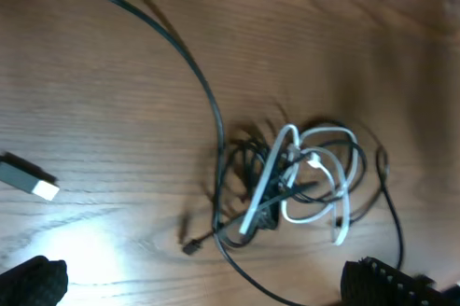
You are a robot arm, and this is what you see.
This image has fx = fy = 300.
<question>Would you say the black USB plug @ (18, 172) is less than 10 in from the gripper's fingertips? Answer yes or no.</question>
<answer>yes</answer>
